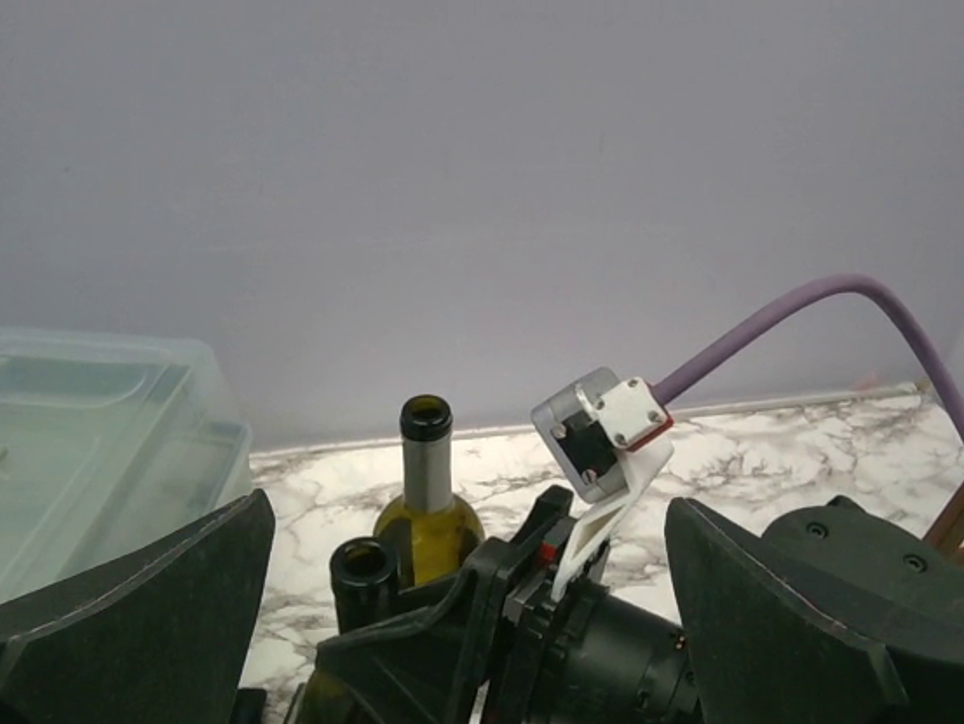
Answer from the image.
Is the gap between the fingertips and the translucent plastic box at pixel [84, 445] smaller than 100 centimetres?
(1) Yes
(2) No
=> (1)
